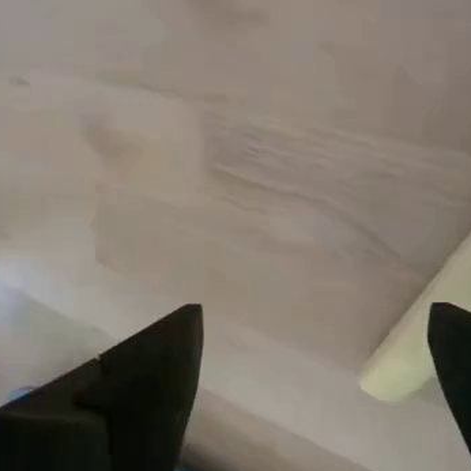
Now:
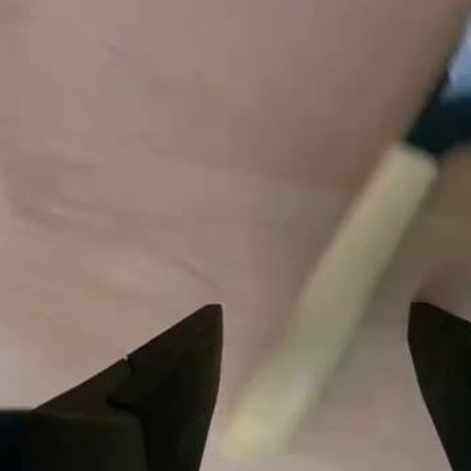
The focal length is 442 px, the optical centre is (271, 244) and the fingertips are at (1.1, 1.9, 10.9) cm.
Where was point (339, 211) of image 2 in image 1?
out of view
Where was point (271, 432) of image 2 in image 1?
[419, 369]
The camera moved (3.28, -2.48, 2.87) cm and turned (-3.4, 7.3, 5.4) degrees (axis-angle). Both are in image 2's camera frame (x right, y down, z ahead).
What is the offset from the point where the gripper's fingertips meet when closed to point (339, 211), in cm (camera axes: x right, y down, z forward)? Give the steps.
Match in image 1: out of view, so can't triangulate
Depth ≈ 10.6 cm
Right of the camera = (x - centre x) × depth / focal length = (339 - 271) × 10.6 / 442 = 1.6 cm
Down from the camera = (y - centre y) × depth / focal length = (211 - 244) × 10.6 / 442 = -0.8 cm
From the fingertips = (right, down, depth) - fingertips = (1.6, -0.8, 10.6) - (1.1, 1.9, 10.9) = (0.5, -2.7, -0.3) cm
Between the fingers? no
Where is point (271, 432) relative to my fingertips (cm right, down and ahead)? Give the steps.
Match in image 1: (419, 369)
Lens distortion: small
With the camera's turn undone = (419, 369) rotated by (3.4, -7.3, -5.4) degrees = (366, 326)
Disparity in y = 326 - 432 = -106 px
Pixels from centre = 326 - 244 = 82 px
Depth = (focal length × move down - pixels from centre × move ahead) / disparity = (442 × (-2.48) - 82 × 2.87) / (-106) = (-1096.16 - 235.34) / (-106) = -1331.5 / (-106) = 12.6 cm
Right of the camera = (x - centre x) × depth / focal length = (271 - 271) × 12.6 / 442 = 0.0 cm
Down from the camera = (y - centre y) × depth / focal length = (432 - 244) × 12.6 / 442 = 5.4 cm
From the fingertips = (right, down, depth) - fingertips = (0.0, 5.4, 12.6) - (1.1, 1.9, 10.9) = (-1.1, 3.5, 1.7) cm
Between the fingers? no
